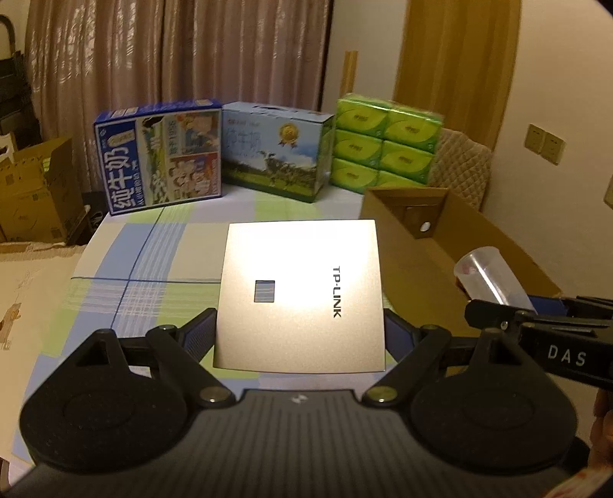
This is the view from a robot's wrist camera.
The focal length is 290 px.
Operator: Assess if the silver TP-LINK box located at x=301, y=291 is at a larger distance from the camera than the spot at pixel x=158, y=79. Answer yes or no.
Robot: no
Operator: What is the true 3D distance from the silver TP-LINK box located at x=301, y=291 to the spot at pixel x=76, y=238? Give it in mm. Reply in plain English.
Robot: Taking depth into account, the silver TP-LINK box located at x=301, y=291 and the spot at pixel x=76, y=238 are 1342 mm apart.
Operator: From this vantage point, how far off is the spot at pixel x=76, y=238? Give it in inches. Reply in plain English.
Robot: The spot at pixel x=76, y=238 sits 40.0 in from the camera.
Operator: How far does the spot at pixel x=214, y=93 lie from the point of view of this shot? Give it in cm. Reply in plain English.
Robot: From the viewpoint of this photo, the spot at pixel x=214, y=93 is 136.6 cm away.
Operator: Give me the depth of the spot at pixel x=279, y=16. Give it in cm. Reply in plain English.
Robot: Along the camera's viewing axis, the spot at pixel x=279, y=16 is 111.4 cm out.
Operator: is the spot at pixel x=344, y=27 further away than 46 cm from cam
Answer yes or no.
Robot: yes
